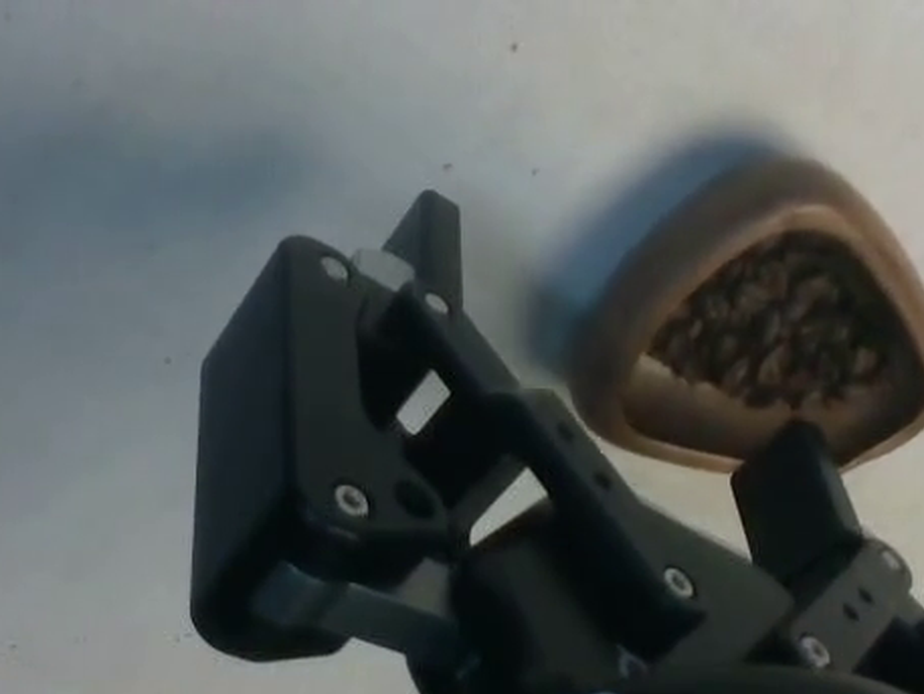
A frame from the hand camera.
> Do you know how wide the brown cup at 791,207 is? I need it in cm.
About 7.2 cm across.
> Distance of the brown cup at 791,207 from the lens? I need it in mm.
I'd estimate 259 mm.
